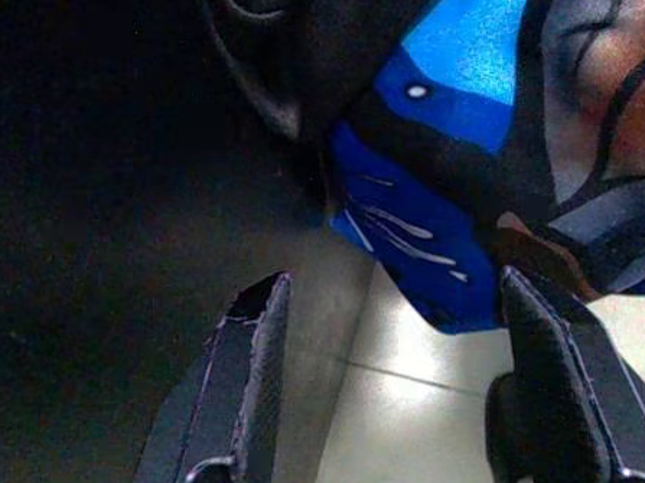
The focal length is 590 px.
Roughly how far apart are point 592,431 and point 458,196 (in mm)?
130

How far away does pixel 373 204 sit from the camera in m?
0.244

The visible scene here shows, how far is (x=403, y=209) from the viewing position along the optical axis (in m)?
0.232

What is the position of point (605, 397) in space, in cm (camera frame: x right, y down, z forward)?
(3.7, 2.0, 7.7)

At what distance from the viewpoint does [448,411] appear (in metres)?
0.636

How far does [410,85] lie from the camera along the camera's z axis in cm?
16.6

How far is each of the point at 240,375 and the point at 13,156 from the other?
0.063 m

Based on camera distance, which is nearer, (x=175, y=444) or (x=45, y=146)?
(x=175, y=444)

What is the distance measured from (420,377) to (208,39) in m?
0.543

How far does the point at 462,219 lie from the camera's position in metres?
0.211

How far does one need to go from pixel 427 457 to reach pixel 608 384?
598 mm

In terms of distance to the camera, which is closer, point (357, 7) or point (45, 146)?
point (45, 146)

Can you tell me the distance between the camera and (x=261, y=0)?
158 mm

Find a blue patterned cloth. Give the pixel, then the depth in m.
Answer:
[462, 75], 0.151 m

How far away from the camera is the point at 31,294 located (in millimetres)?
121

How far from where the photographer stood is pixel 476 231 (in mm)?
211

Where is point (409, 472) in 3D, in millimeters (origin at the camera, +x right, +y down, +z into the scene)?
(92, 247, 636)
